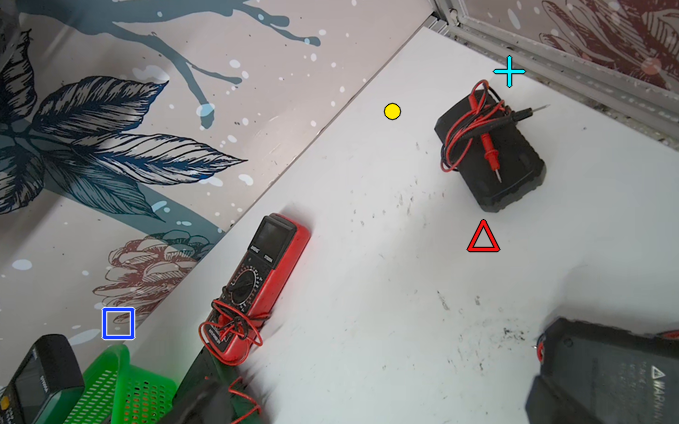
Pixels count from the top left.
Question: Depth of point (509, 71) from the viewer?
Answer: about 35.6 centimetres

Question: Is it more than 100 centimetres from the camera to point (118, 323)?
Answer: no

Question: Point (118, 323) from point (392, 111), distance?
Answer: about 71.1 centimetres

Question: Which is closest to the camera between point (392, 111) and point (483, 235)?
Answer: point (483, 235)

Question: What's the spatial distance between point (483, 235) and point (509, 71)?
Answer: about 20.0 centimetres

